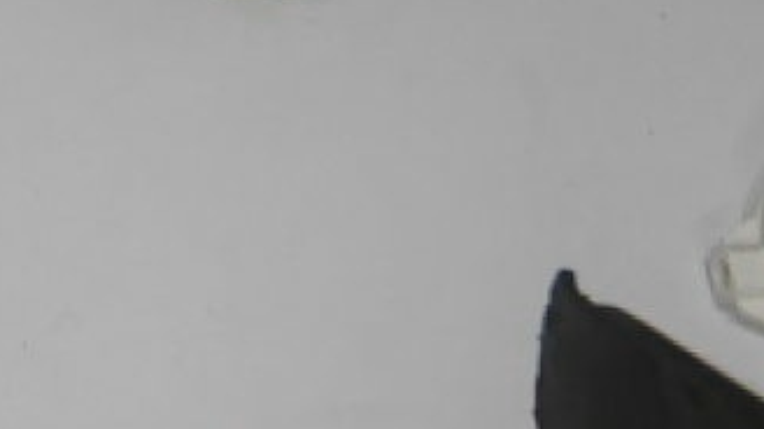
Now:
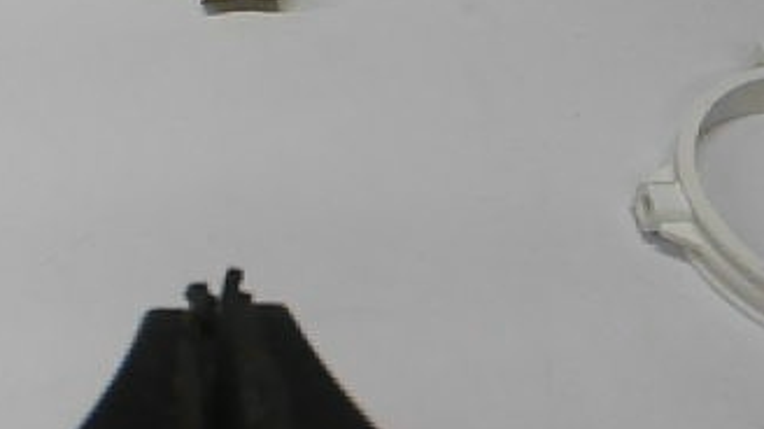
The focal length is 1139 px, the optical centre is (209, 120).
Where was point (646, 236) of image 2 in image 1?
[720, 306]
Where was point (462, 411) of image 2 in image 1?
out of view
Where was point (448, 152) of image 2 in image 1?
[491, 191]
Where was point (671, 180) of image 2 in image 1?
[757, 243]
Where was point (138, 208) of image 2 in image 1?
[127, 275]
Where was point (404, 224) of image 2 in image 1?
[434, 294]
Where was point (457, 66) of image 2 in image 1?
[509, 64]
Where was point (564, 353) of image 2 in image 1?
out of view
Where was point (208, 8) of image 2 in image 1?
out of view
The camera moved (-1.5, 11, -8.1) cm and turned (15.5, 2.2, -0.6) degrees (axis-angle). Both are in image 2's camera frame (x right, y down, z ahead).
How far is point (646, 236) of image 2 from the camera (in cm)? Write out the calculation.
Same point in image 1: (720, 306)
Lens distortion: small
Corrected for the turn = (720, 306) rotated by (-15.5, -2.2, 0.6) degrees = (706, 645)
Parallax in y = 645 − 236 = 409 px
Pixels from centre = 645 − 120 = 525 px
Depth = (focal length × move down − pixels from centre × move ahead) ÷ parallax = (1139 × 11 − 525 × (-8.1)) ÷ 409 = (12529 − (-4252.5)) ÷ 409 = 16781.5 ÷ 409 = 41.0 cm
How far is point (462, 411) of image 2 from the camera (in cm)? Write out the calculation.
Same point in image 1: out of view, so can't triangulate
Estimated depth ≈ 35.9 cm
